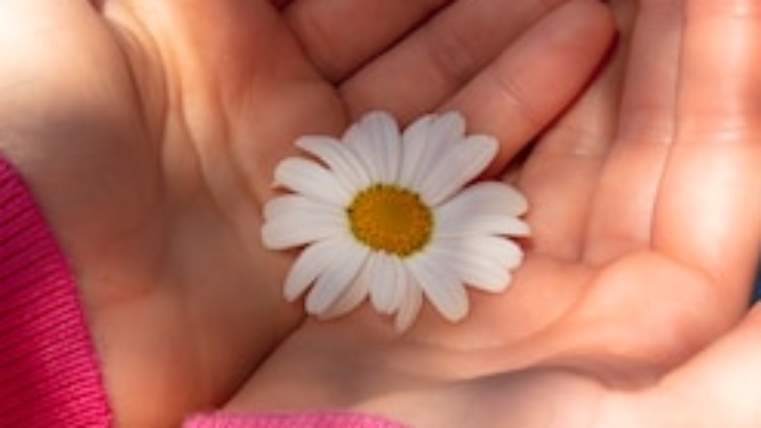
Guess how far the daisy flower is from the lens.
A. 29 in
B. 40 in
C. 57 in
D. 81 in

A. 29 in

Camera-to-point at [44, 309] range?
A. 14 in
B. 55 in
C. 27 in

C. 27 in

Distance of the point at [56, 290] from the lens?
A. 13 in
B. 27 in
C. 40 in
D. 19 in

B. 27 in

